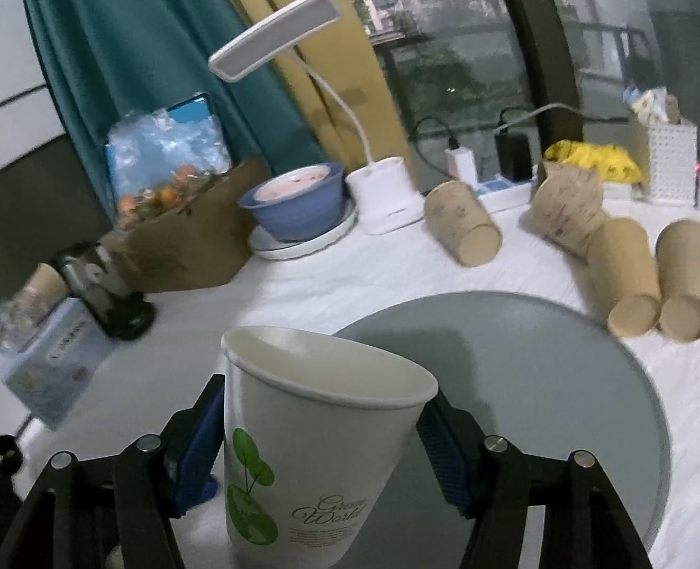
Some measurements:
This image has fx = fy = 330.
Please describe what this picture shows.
A black gripper holds a white paper cup with a green leaf design above a table with a white covering, on which there are a round grey mat, several brown cups, a white lamp, a blue bowl and a cardboard box.

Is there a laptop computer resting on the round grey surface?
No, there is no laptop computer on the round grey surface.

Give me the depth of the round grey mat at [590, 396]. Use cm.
Approximately 17.1cm.

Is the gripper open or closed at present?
Partly open, around a cup

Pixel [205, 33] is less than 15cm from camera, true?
No.

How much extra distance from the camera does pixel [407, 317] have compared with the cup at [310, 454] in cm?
Approximately 22.7cm.

